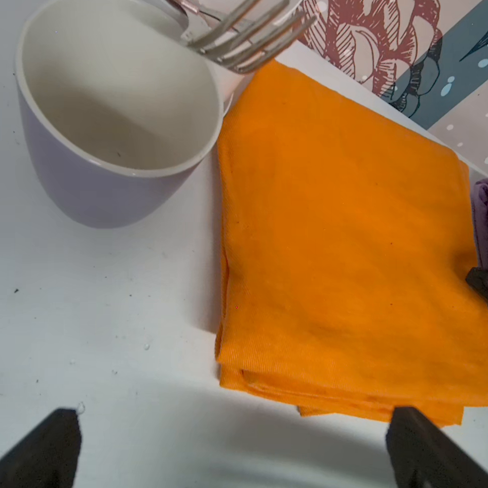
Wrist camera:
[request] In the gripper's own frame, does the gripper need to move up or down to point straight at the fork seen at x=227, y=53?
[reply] up
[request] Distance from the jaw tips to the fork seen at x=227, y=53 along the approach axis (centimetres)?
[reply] 9.2 cm
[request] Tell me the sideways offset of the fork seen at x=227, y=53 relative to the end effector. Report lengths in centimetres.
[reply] left 0.4 cm
